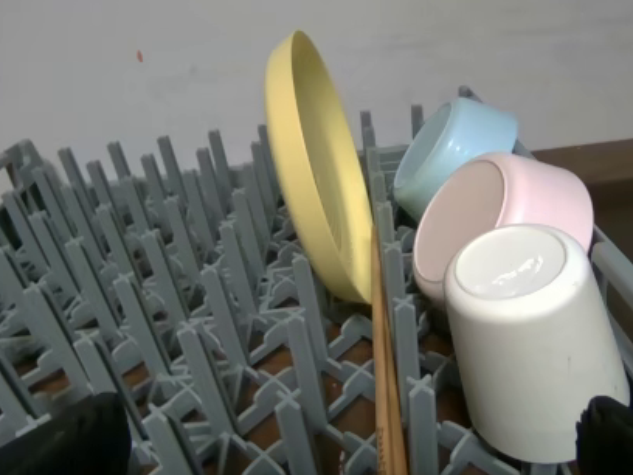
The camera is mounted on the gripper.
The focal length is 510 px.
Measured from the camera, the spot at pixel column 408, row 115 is 0.58 m away.
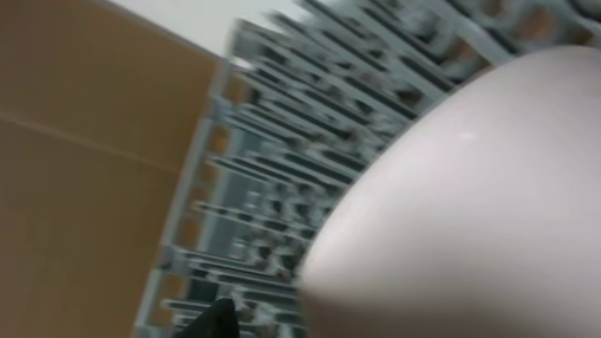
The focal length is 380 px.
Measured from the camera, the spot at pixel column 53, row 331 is 0.57 m away.
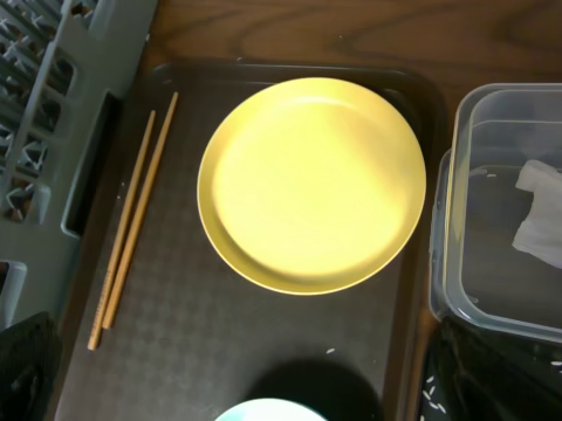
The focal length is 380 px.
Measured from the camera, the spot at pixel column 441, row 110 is 0.33 m away.
